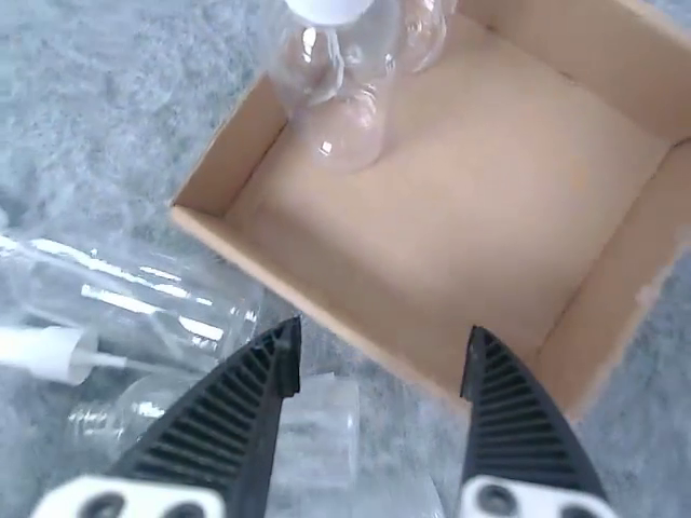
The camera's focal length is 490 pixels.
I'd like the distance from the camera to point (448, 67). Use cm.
About 24.0 centimeters.
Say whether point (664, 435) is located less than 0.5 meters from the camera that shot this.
Yes.
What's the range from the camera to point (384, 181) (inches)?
About 9.3 inches.
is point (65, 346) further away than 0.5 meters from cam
No.
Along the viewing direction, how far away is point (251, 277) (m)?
About 0.228 meters.
